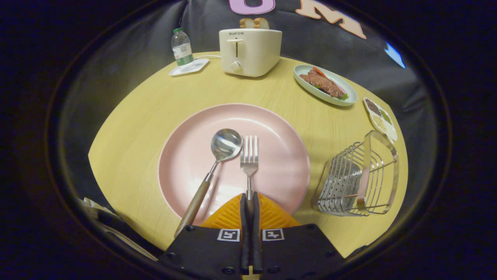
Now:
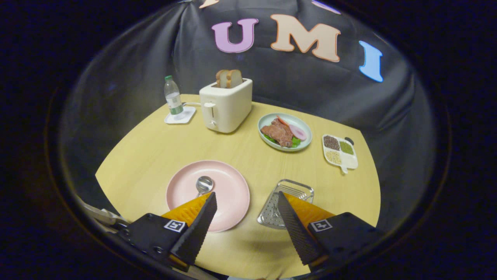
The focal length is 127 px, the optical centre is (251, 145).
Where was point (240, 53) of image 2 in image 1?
[261, 12]
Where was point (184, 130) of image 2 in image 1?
[194, 78]
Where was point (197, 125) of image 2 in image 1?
[212, 73]
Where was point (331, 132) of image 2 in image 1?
[369, 97]
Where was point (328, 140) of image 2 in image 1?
[370, 104]
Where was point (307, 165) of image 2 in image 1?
[357, 125]
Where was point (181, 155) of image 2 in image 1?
[189, 105]
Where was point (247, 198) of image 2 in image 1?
[302, 163]
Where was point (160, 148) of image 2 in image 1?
[162, 101]
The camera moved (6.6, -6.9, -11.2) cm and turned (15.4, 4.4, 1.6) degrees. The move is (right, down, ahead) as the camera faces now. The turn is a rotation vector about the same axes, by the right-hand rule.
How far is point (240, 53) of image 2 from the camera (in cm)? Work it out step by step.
Same point in image 1: (261, 12)
Lens distortion: too large to triangulate
Estimated depth ≈ 51.2 cm
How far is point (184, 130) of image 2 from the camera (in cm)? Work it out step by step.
Same point in image 1: (194, 78)
Lens distortion: too large to triangulate
Estimated depth ≈ 45.9 cm
